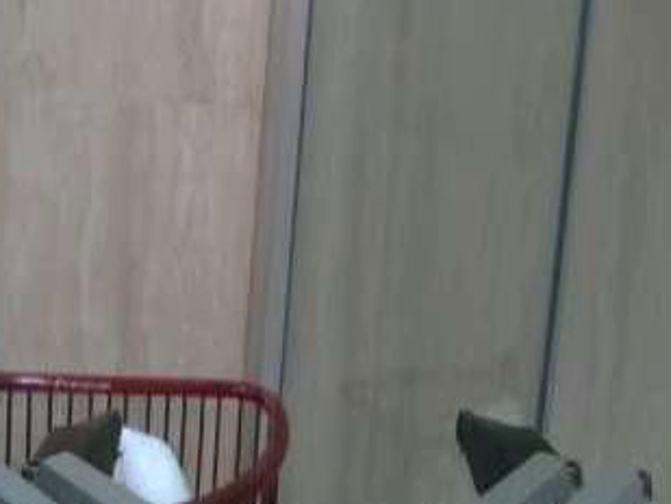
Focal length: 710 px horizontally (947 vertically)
Query: How far is the spot at [572, 355] from me, looking through this camera? In m, please. Return JSON.
Result: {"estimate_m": 0.458}
Query: Tell me if the spot at [3, 363] is nearer to the camera than 0.5 metres. Return JSON.
Result: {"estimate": false}
Query: Who's farther from the camera here, the spot at [667, 274] or the spot at [491, 233]? Return JSON.
Result: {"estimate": "spot at [491, 233]"}
Query: What is the depth value of the spot at [526, 329]? In m, please. Return JSON.
Result: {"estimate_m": 0.482}
